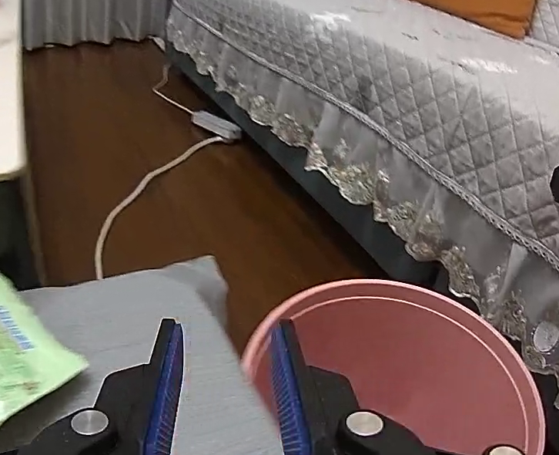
nearer of the surface at [463, 264] and the surface at [122, 362]: the surface at [122, 362]
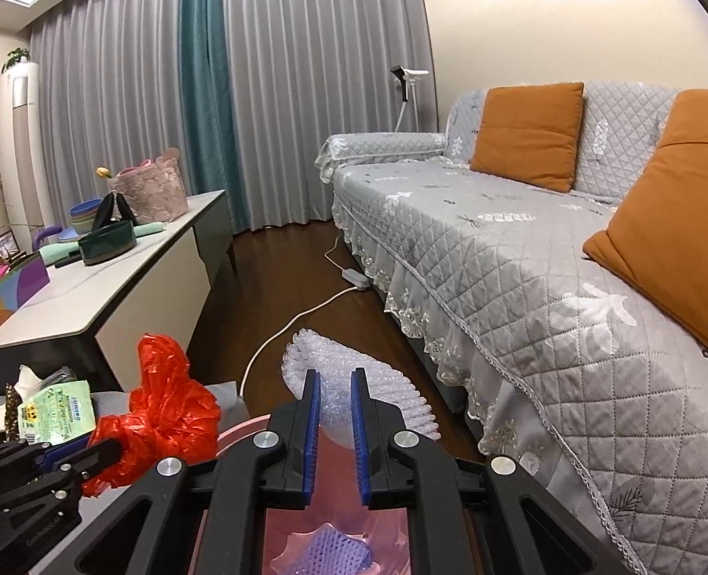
nearer of the surface at [221, 216] and the surface at [466, 282]: the surface at [466, 282]
